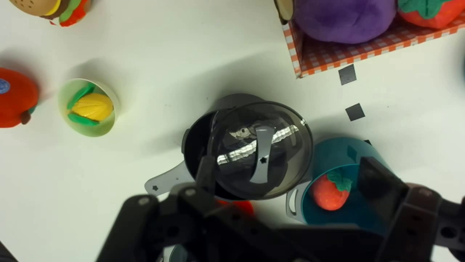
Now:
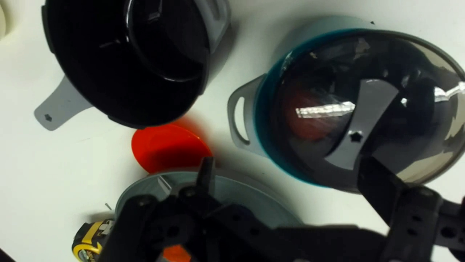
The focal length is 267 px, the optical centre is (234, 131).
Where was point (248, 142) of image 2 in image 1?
[295, 213]
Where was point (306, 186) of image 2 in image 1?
hidden
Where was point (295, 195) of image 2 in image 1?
hidden
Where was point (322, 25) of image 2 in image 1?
[340, 143]
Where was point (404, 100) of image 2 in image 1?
hidden
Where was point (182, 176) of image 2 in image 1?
hidden
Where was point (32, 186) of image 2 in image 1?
[89, 225]
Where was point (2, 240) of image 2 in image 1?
out of view
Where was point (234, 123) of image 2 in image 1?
[288, 202]
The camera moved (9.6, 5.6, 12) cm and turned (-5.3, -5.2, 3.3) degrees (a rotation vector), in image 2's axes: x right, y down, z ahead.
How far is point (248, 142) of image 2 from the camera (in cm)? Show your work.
Match in image 1: (295, 213)
Lens distortion: small
Corrected for the turn = (295, 213) rotated by (5.3, 5.2, -3.3) degrees = (323, 184)
Shift in x = 323 - 248 = 75 px
Pixels from centre = 323 - 234 = 89 px
Depth = (focal length · move right - pixels from centre · move ahead) / shift = (267 · 9.6 - 89 · 12) / 75 = (2563.2 - 1068) / 75 = 1495.2 / 75 = 19.9 cm
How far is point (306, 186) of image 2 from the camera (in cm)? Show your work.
Match in image 1: hidden, so can't triangulate
Depth by eye ≈ 30.7 cm
